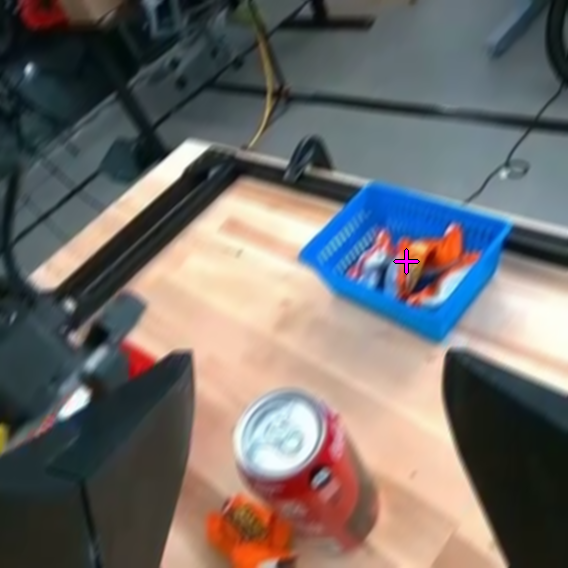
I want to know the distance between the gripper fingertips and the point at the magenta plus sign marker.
13.9 in
